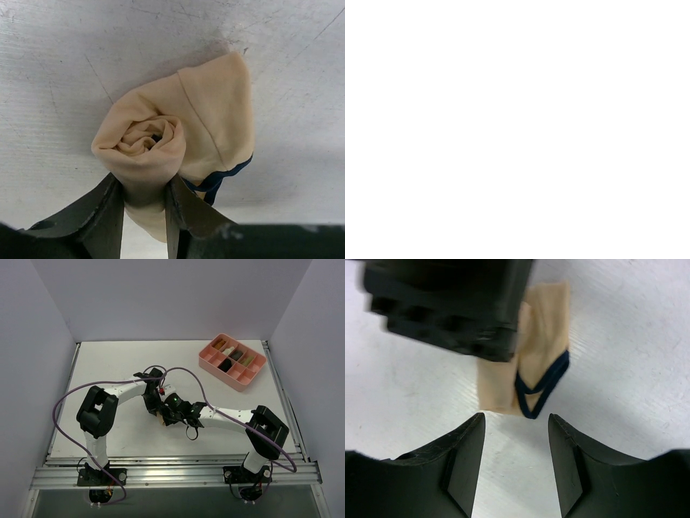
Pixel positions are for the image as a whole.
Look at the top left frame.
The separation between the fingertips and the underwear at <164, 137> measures 3.4 cm.
